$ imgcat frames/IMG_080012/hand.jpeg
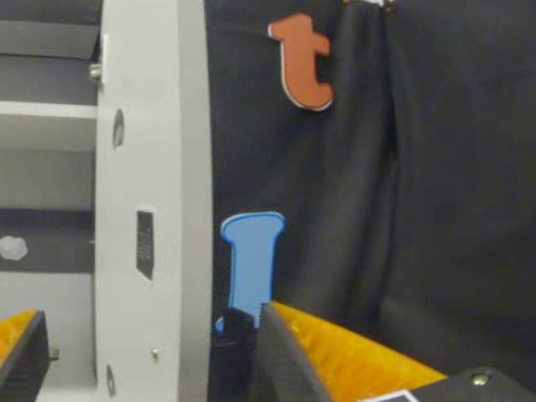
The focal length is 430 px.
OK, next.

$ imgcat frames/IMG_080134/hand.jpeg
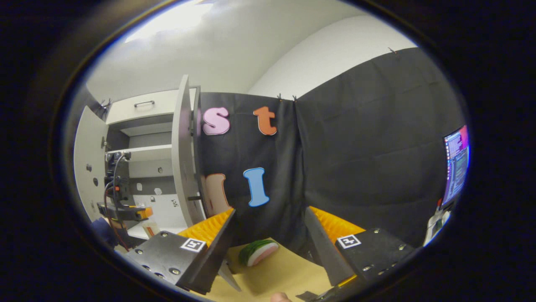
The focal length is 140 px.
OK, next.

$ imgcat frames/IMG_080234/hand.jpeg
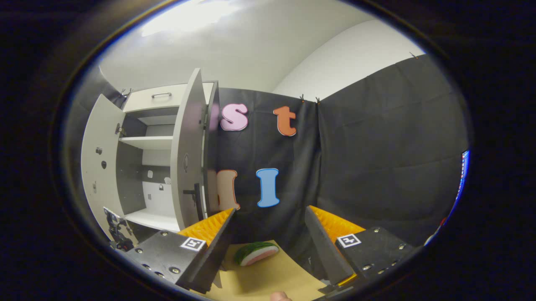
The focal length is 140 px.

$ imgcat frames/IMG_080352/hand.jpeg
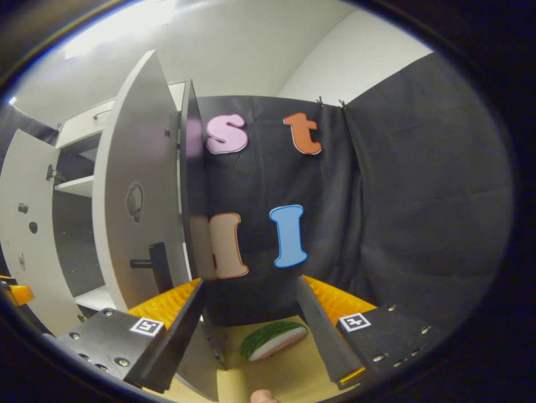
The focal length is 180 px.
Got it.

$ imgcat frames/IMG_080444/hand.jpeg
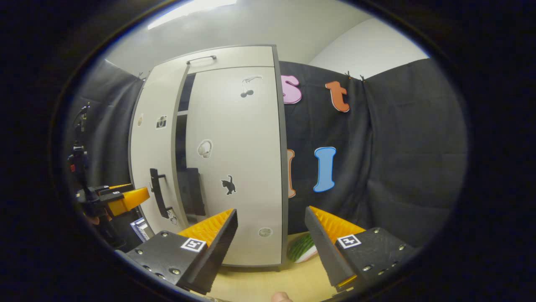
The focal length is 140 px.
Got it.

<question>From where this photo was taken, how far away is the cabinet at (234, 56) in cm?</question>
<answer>Approx. 33.1 centimeters</answer>
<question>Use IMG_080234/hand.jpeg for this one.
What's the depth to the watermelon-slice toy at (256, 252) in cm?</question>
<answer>Approx. 51.5 centimeters</answer>
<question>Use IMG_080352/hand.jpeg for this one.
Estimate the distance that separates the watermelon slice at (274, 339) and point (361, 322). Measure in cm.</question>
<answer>Approx. 58.9 centimeters</answer>
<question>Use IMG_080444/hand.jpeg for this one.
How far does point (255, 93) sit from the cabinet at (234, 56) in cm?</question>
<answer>Approx. 20.4 centimeters</answer>
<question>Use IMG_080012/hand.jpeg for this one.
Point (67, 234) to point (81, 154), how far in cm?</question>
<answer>Approx. 15.3 centimeters</answer>
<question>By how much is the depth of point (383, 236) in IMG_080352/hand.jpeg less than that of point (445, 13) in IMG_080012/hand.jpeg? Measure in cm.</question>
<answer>25.8 centimeters</answer>
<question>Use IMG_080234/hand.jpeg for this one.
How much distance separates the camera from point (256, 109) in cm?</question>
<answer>Approx. 94.8 centimeters</answer>
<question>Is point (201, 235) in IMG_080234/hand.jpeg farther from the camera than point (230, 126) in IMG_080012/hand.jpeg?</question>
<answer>Nope</answer>
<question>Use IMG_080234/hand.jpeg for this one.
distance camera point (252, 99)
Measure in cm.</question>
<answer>Approx. 95.4 centimeters</answer>
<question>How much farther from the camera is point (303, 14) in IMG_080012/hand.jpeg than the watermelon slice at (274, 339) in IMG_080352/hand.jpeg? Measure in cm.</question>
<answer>57.5 centimeters</answer>
